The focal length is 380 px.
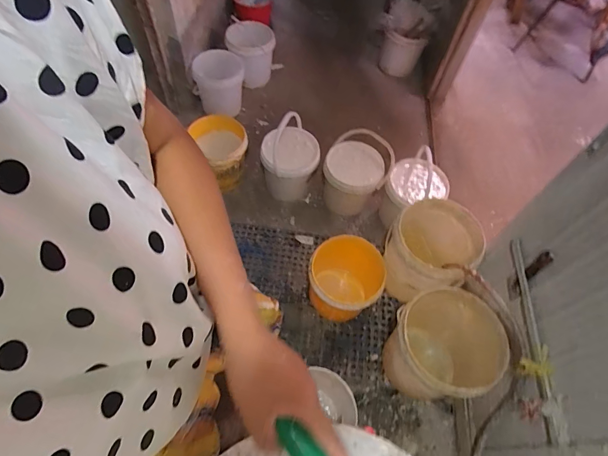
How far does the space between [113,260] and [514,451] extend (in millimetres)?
1223

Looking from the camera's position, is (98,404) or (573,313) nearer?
(98,404)

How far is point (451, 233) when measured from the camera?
1503mm

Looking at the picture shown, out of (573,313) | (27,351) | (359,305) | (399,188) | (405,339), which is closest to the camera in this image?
(27,351)

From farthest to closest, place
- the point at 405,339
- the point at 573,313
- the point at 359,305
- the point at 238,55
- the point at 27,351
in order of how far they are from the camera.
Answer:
the point at 238,55, the point at 359,305, the point at 405,339, the point at 573,313, the point at 27,351

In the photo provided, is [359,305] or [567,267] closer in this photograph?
[567,267]

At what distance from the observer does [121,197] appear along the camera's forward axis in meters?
0.249

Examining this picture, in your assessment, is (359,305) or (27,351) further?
(359,305)

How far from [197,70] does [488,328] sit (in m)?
1.835

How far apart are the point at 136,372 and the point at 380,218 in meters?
1.705

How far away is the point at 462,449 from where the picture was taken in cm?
131.1

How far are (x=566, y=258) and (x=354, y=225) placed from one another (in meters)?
0.932

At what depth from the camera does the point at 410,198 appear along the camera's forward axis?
1.685m

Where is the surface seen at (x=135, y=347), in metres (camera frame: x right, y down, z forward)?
(-0.115, 0.082, 0.251)

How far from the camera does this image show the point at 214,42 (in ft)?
7.176

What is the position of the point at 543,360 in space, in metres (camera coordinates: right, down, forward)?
(0.622, 0.346, 1.001)

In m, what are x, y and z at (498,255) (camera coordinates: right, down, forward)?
(0.685, 0.096, 1.352)

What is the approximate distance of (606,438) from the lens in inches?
29.80

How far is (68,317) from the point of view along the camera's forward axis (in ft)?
0.716

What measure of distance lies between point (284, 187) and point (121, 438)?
1567mm

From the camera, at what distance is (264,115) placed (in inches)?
91.02

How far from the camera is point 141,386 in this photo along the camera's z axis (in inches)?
10.81

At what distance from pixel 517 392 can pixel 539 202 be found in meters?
0.550
